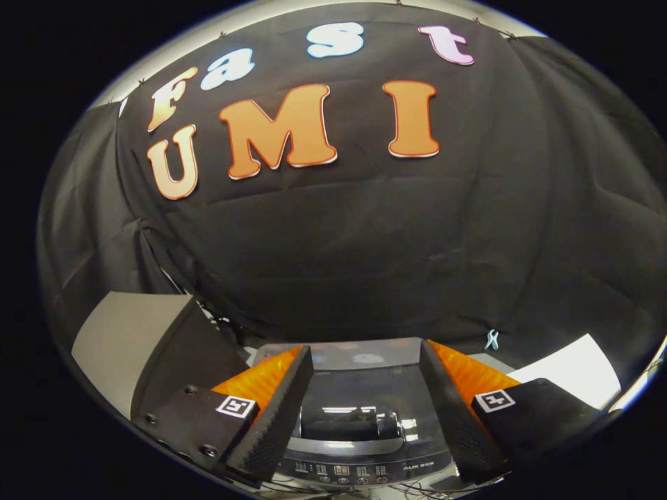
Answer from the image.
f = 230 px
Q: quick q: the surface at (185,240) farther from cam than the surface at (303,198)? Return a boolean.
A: True
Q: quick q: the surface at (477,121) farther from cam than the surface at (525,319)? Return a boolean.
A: False
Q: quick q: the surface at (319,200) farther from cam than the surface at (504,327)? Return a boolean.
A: False
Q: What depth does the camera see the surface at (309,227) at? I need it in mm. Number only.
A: 813
